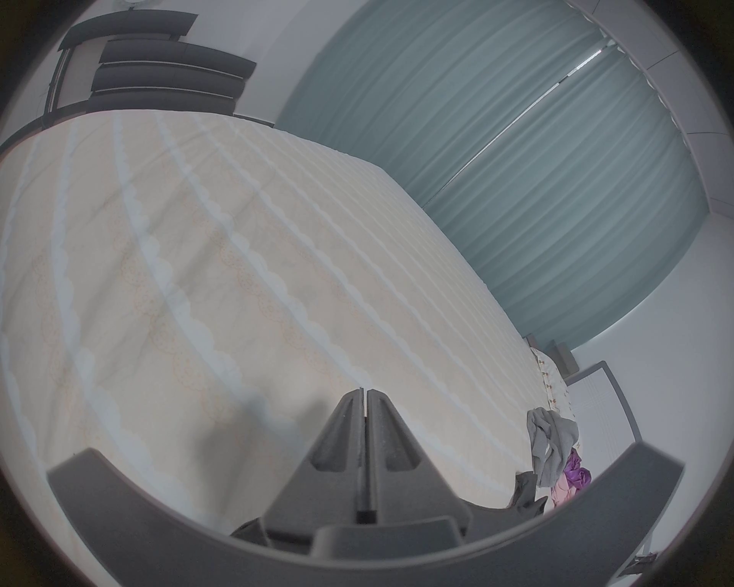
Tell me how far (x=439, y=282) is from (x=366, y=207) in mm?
244

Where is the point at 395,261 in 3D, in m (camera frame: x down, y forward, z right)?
(-0.058, 0.352, 0.053)

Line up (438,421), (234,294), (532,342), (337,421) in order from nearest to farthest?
(337,421)
(234,294)
(438,421)
(532,342)

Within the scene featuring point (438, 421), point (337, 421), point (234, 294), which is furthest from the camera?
point (438, 421)

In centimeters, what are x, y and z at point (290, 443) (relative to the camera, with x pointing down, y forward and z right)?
(9.9, 10.6, -5.0)

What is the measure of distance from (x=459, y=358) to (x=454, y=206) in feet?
3.963

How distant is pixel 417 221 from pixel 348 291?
0.595 m

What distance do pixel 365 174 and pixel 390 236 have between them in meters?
0.416

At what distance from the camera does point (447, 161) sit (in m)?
1.091

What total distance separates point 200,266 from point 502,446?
49.4 cm

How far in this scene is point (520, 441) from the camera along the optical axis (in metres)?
0.303

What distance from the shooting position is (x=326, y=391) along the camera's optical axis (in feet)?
0.475

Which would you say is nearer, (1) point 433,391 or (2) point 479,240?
(1) point 433,391

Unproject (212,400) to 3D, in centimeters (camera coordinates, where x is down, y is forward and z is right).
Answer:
(6.5, 9.2, -9.3)

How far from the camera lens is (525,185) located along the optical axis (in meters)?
0.946

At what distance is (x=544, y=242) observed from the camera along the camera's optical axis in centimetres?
102.3

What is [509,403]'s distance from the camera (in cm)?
36.0

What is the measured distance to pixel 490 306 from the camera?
2.530 feet

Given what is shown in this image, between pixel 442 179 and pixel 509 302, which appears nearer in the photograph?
pixel 442 179

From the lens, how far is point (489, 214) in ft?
3.691

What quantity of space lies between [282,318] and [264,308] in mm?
17

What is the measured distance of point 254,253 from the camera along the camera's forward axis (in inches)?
6.71

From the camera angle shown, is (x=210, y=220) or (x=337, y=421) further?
(x=210, y=220)
